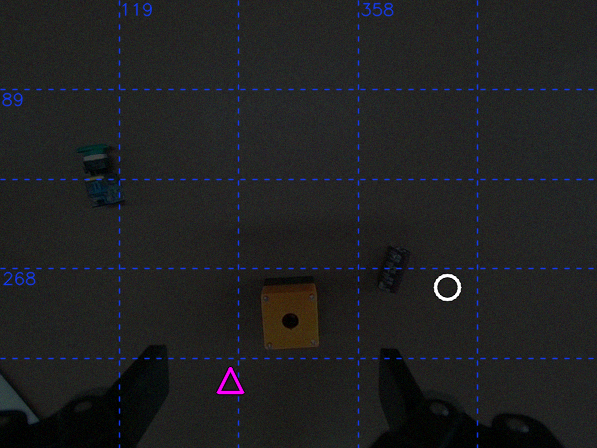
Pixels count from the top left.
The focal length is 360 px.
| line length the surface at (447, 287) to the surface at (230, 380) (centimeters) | 36 |
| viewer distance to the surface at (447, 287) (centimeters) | 53 |
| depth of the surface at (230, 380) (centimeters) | 55 |
